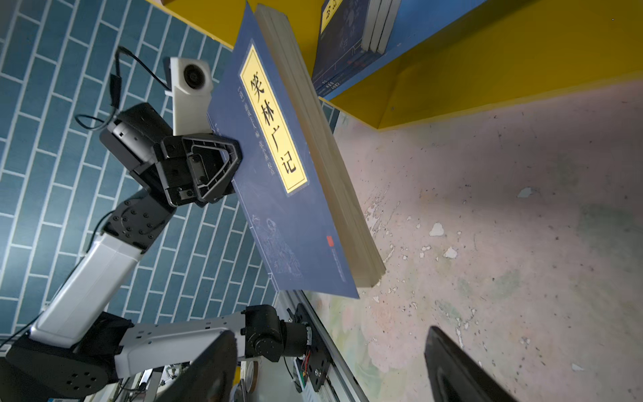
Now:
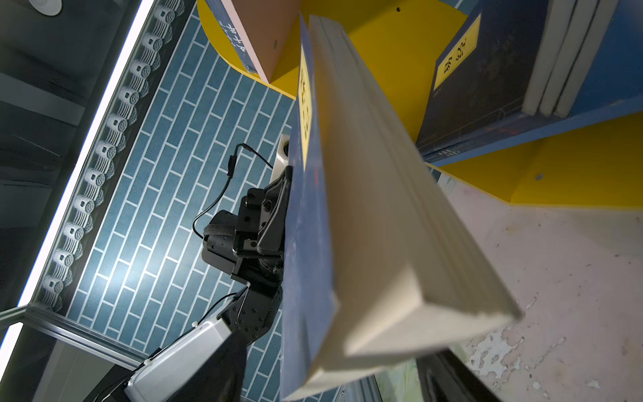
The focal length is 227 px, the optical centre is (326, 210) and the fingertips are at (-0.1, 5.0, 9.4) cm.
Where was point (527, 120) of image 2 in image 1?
[366, 55]
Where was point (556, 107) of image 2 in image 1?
[378, 46]
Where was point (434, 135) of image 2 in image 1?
[322, 70]
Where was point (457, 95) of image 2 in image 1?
[333, 38]
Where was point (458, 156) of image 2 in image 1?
[338, 88]
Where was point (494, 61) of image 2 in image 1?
[351, 12]
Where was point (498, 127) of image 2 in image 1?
[353, 61]
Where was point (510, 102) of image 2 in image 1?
[357, 41]
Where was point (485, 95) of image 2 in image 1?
[347, 37]
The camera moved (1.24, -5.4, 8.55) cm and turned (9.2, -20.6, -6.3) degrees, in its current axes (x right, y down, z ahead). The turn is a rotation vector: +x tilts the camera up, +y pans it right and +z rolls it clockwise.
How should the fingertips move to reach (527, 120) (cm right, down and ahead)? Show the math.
In image 1: (366, 55)
Lens distortion: small
Without the rotation = (366, 55) rotated by (-9.2, 20.6, 6.3) degrees = (468, 96)
Shift in x = 468 - 527 = -59 px
Pixels from centre = 468 - 326 = 142 px
Depth = (focal length · move right - pixels from centre · move ahead) / shift = (227 · 1.24 - 142 · 8.55) / (-59) = (281.48 - 1214.1) / (-59) = -932.62 / (-59) = 15.8 cm
Right of the camera ≈ 14.0 cm
Down from the camera ≈ -5.9 cm
Offset = (right, down, depth) - fingertips = (14.0, -5.9, 15.8) - (-0.1, 5.0, 9.4) = (14.1, -10.9, 6.4) cm
Is that point where the fingertips would close? no
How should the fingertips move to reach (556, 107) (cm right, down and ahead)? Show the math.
In image 1: (378, 46)
Lens distortion: small
Without the rotation = (378, 46) rotated by (-9.2, 20.6, 6.3) degrees = (483, 86)
Shift in x = 483 - 556 = -73 px
Pixels from centre = 483 - 326 = 157 px
Depth = (focal length · move right - pixels from centre · move ahead) / shift = (227 · 1.24 - 157 · 8.55) / (-73) = (281.48 - 1342.35) / (-73) = -1060.87 / (-73) = 14.5 cm
Right of the camera ≈ 14.7 cm
Down from the camera ≈ -6.2 cm
Offset = (right, down, depth) - fingertips = (14.7, -6.2, 14.5) - (-0.1, 5.0, 9.4) = (14.8, -11.2, 5.1) cm
Is that point where the fingertips would close? no
